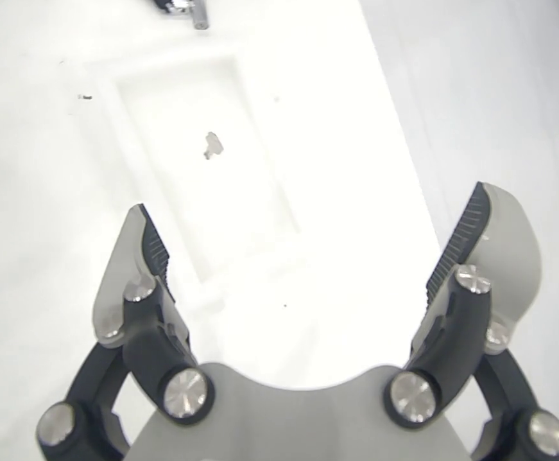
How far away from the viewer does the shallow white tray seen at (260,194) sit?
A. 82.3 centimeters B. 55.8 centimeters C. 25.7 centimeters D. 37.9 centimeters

D.

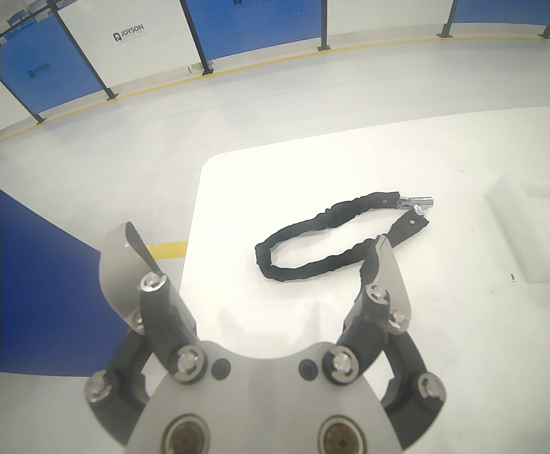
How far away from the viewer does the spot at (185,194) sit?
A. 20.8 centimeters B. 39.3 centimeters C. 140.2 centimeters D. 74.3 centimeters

C.

